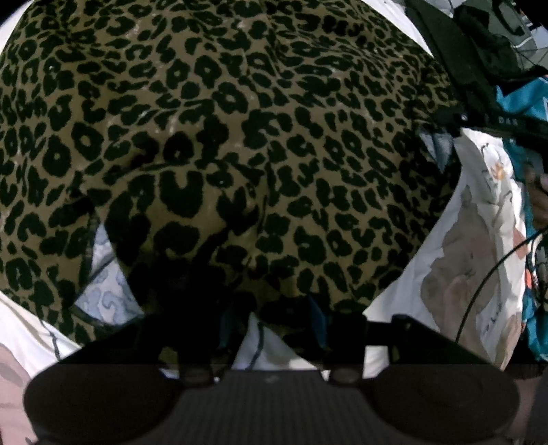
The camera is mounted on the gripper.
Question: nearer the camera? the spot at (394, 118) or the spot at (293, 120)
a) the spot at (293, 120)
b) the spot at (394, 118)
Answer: a

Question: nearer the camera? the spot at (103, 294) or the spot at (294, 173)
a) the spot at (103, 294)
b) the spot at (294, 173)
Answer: a

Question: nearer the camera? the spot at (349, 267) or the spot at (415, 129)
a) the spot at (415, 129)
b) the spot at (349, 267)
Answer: b

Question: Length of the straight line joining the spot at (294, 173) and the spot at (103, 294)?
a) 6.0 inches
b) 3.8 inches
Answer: a

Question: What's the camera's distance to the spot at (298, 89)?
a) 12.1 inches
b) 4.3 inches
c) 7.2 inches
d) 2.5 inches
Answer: c

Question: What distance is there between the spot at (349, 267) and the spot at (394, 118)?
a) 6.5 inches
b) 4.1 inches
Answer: a

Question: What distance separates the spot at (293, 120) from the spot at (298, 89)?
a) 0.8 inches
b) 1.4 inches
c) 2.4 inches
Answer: b

